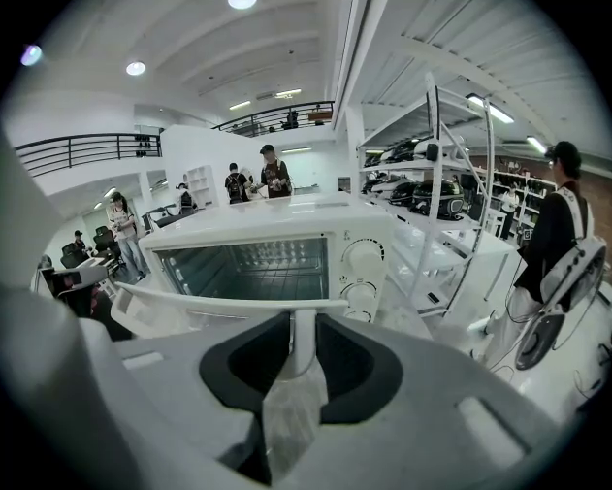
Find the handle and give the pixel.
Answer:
(230, 304)

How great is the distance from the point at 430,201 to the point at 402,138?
1293mm

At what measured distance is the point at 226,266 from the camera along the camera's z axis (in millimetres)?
443

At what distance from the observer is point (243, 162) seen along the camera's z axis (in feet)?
10.970

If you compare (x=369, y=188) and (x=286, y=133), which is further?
(x=286, y=133)

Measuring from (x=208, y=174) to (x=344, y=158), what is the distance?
178.14 inches

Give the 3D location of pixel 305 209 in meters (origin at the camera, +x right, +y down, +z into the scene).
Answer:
(-0.001, -0.049, 0.199)

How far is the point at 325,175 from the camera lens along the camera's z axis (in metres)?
5.132

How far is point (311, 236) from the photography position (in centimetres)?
17.0

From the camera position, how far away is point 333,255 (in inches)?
7.01

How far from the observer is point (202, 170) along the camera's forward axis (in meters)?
3.320

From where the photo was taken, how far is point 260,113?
12.761ft

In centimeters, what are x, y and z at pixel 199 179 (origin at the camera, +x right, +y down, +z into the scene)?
(-302.5, -186.7, 341.7)

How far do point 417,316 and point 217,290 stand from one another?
1.778 feet

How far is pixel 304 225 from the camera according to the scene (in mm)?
159

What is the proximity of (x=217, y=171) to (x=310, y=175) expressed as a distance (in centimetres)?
318.5

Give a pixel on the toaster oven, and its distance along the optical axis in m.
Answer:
(279, 212), 0.192 m

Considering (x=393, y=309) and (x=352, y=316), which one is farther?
(x=393, y=309)

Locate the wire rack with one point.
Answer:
(252, 265)

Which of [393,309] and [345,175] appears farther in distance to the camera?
[345,175]
